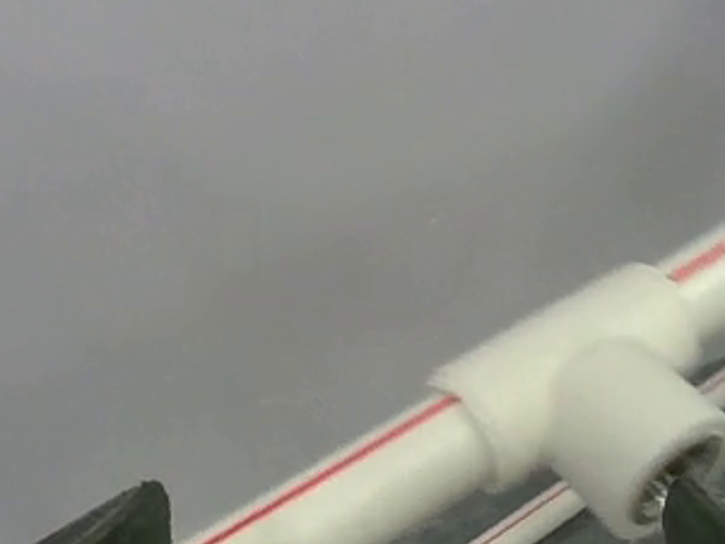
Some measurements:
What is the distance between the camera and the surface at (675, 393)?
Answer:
210 millimeters from the camera.
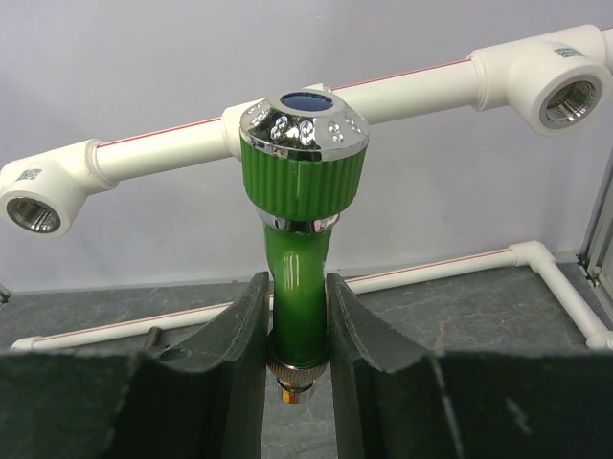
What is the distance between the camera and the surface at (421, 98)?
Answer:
212 millimeters from the camera.
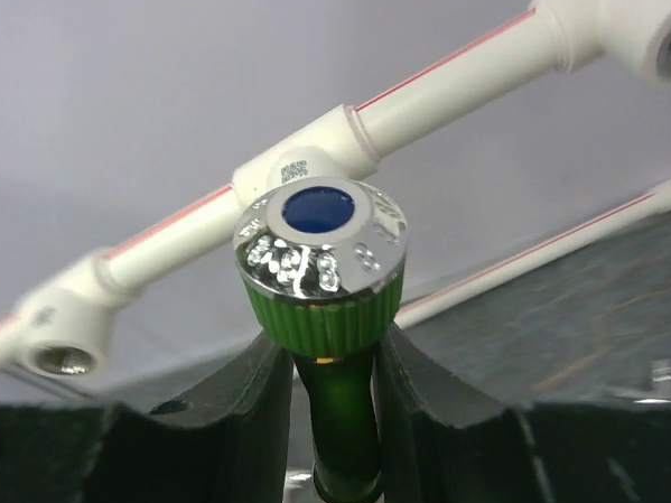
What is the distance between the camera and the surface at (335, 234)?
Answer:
82 millimeters from the camera.
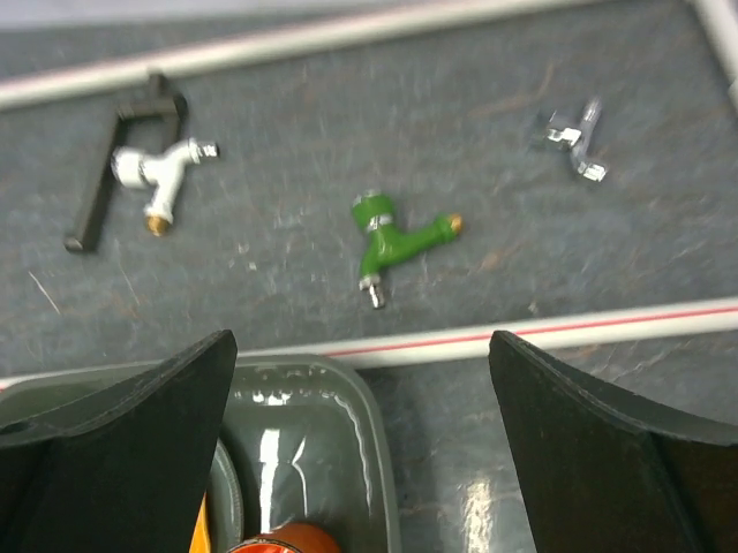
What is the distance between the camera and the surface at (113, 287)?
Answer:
462 millimeters from the camera.
